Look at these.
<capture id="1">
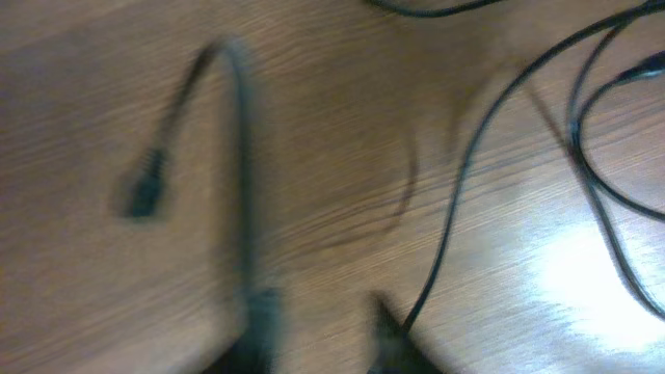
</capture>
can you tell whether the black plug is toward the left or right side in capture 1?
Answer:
left
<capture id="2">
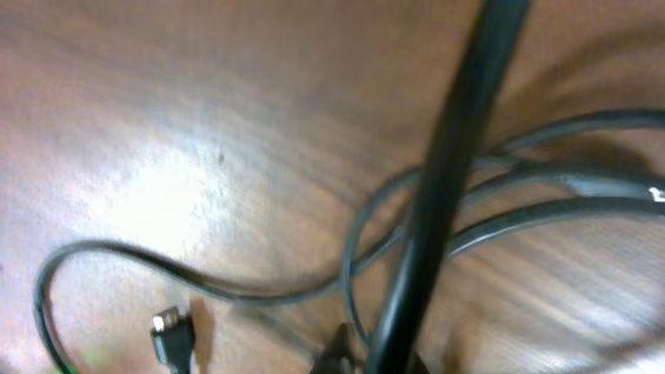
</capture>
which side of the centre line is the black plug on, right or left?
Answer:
left
